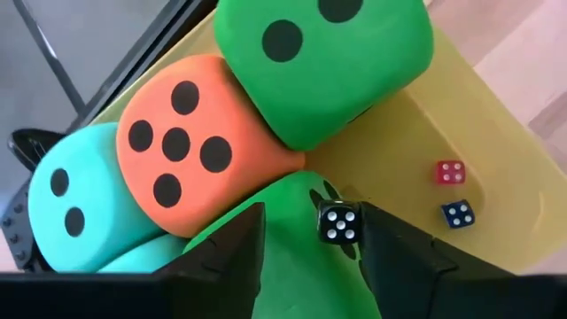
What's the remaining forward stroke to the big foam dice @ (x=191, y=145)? ~33 mm
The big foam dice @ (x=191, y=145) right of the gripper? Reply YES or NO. NO
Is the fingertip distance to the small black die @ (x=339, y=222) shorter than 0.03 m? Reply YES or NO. YES
